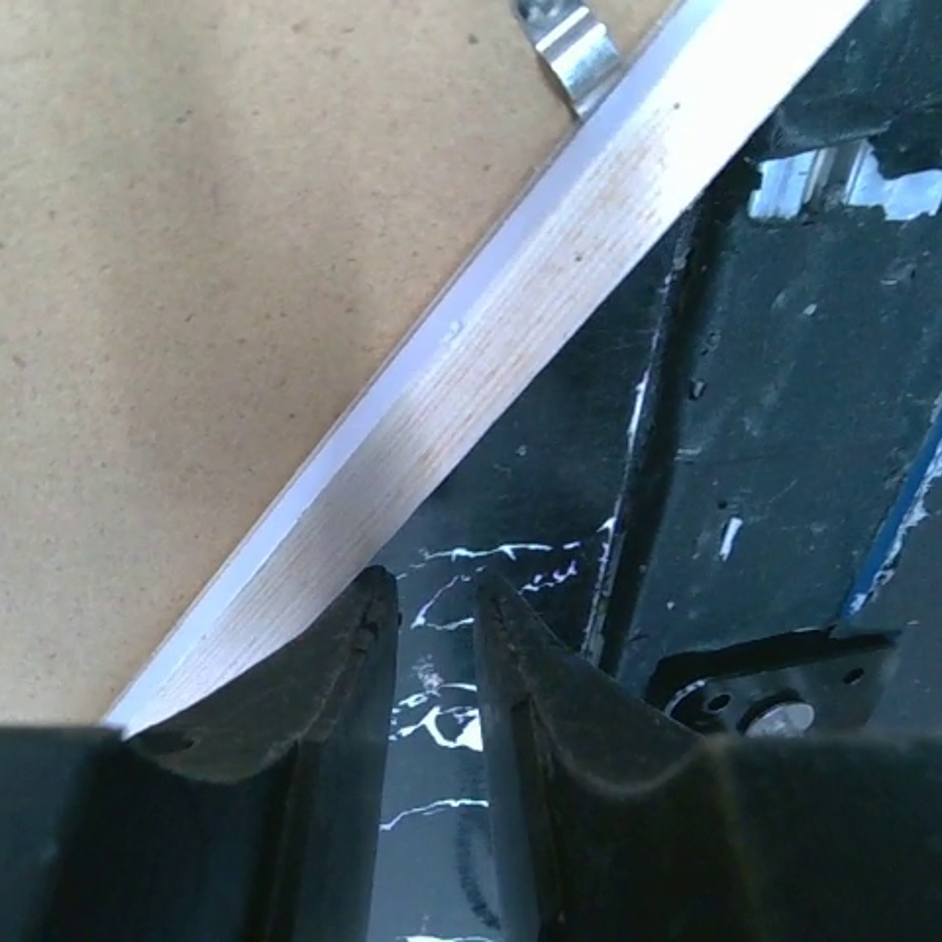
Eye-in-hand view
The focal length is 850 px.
the small metal clip lateral offset:
Right 0.023 m
depth to the small metal clip:
0.121 m
